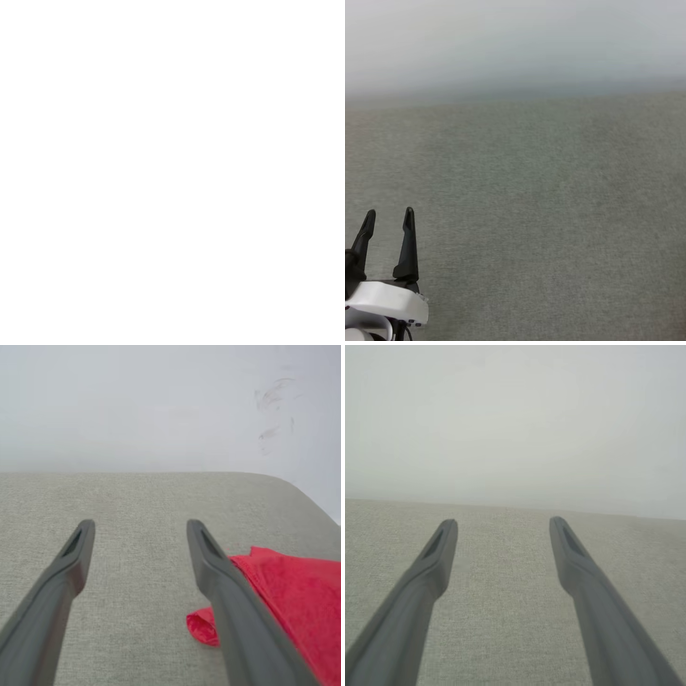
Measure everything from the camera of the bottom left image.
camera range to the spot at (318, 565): 229 mm
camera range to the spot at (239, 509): 358 mm
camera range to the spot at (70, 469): 585 mm
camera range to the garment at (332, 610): 199 mm
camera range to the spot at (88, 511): 315 mm
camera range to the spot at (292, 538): 320 mm
